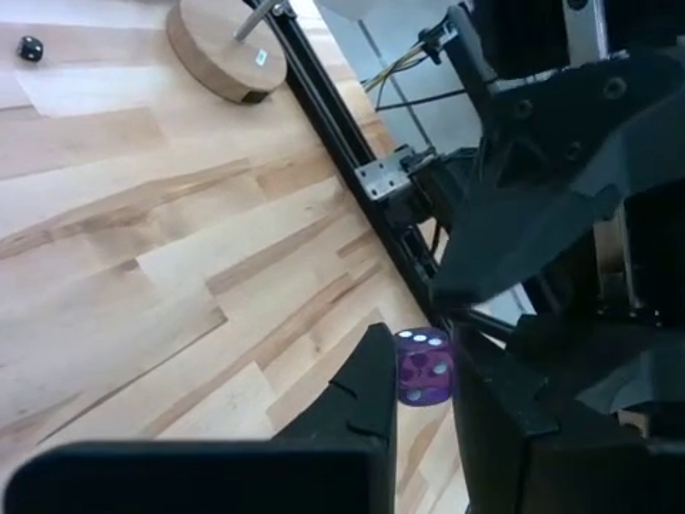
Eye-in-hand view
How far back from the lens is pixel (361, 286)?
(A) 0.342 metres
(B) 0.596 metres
B

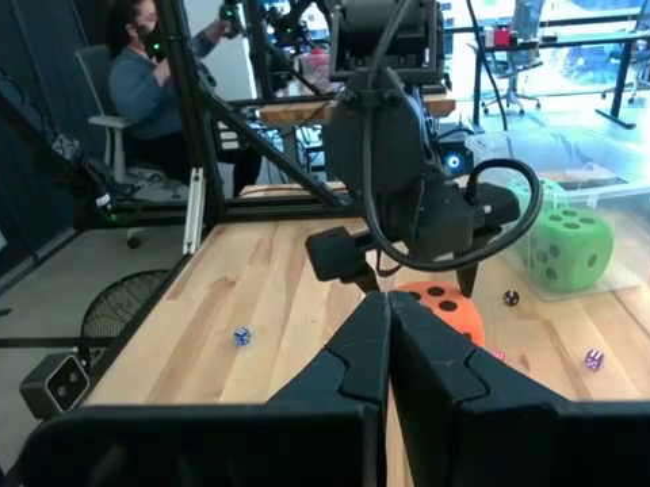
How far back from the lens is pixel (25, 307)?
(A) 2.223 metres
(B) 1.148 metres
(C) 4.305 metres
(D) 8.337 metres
A

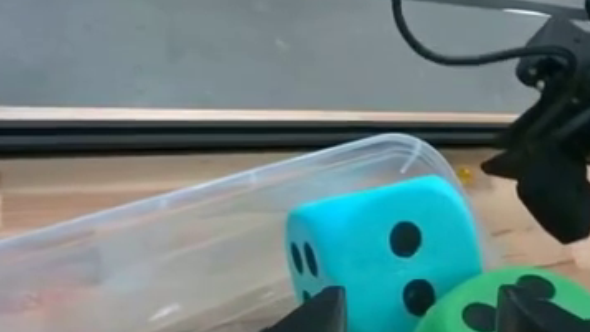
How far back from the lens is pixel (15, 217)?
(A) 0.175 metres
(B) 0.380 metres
B

